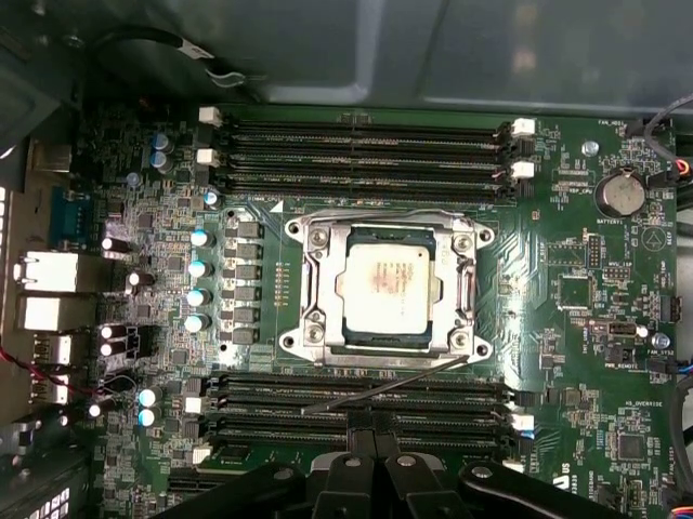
measured distance the cpu cover at pixel 469,291 to the green motherboard at pixel 585,293 = 5.9 cm.
the point at 128,283 camera distance = 20.8 cm.
distance camera to the green motherboard at pixel 585,293 = 21.0 cm.
which nearer the point at 569,224 or the point at 368,25 = The point at 368,25.
range to the cpu cover at pixel 469,291 = 20.5 cm.
measured distance the point at 446,251 to the point at 368,25 = 10.3 cm.
the point at 446,251 camera range = 20.4 cm.
farther item, the point at 120,414 vs the point at 400,55 = The point at 120,414.
